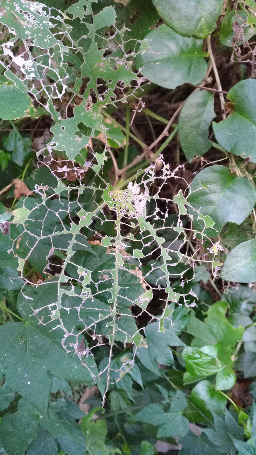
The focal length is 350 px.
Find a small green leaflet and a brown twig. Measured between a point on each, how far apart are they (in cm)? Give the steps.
Small green leaflet: at (166, 418), depth ~ 34.1 cm
Brown twig: at (216, 75), depth ~ 28.3 cm
Gap across the image ~ 31.2 cm
Depth gap = 34.1 - 28.3 = 5.8 cm
Distance = sqrt(gap across the image**2 + depth gap**2) = sqrt(31.2**2 + 5.8**2) = 31.7 cm
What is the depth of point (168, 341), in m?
0.34
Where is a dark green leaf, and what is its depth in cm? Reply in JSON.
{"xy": [196, 123], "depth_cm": 27.6}
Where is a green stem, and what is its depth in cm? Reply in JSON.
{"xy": [146, 162], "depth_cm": 31.0}
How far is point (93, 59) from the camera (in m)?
0.26
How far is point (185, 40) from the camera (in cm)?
26.0
